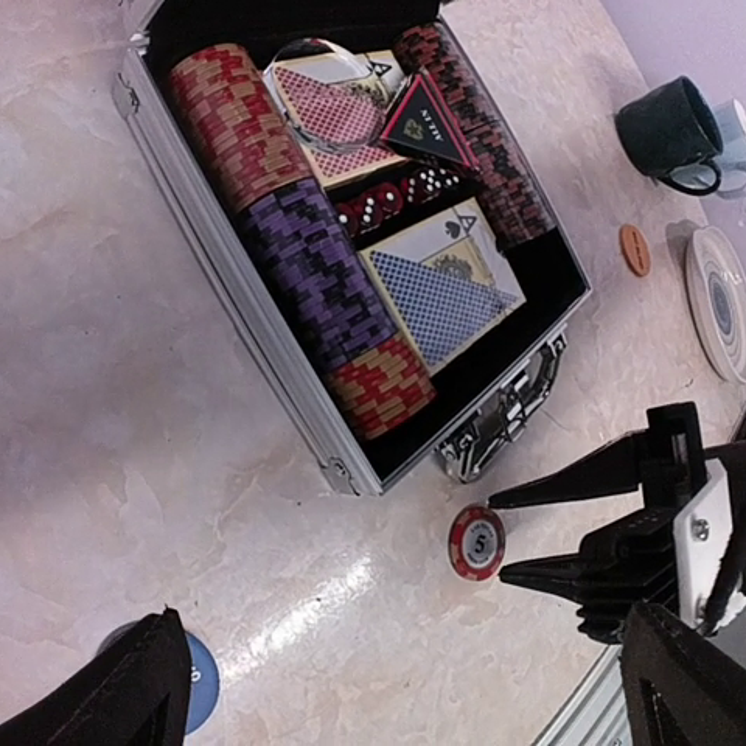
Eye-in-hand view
Looking at the image, the red deck at 325,111 is positioned relative to the loose red chip in this vertical direction: up.
direction to move the open silver case at 243,296 to reach the loose red chip, left or right: right
For the triangle and the blue deck at 434,296, the object farther from the fingertips of the gripper is the triangle.
In image terms, the vertical direction the open silver case at 243,296 must move to reach the red deck at 325,111 is up.
To line the red deck at 325,111 up with the gripper, the robot's other arm would have to move it in this image to the right.
